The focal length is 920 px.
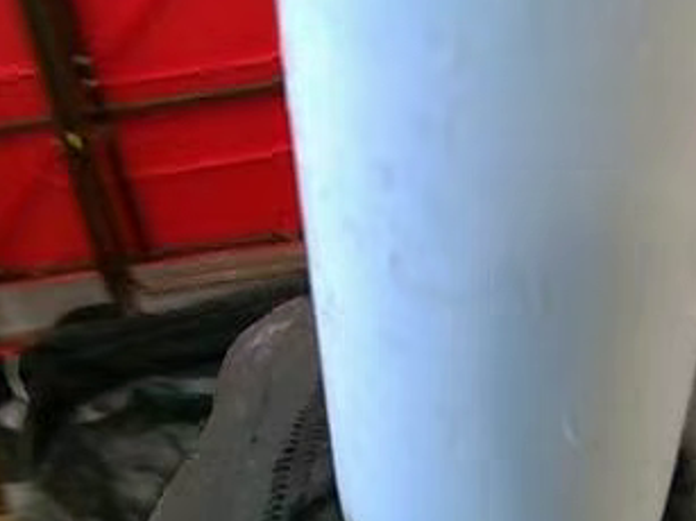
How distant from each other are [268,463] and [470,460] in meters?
0.017

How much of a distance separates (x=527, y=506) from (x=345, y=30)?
0.031 metres

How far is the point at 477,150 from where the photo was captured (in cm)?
5.3

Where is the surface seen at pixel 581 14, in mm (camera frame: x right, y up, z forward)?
(12, 13, 48)

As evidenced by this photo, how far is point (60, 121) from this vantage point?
1.063 metres

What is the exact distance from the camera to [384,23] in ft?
0.168

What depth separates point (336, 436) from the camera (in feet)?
0.203

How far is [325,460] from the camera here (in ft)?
0.220

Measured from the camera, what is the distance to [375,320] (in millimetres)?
60

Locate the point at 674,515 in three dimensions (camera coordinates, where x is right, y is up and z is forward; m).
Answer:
(0.022, -0.018, 0.063)

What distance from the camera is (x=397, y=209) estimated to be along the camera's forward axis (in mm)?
56

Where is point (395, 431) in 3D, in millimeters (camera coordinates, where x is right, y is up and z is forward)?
(3, -11, 59)

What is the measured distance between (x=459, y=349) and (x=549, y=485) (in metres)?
0.011

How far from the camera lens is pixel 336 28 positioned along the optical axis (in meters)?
0.054

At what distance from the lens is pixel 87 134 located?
1.094 m
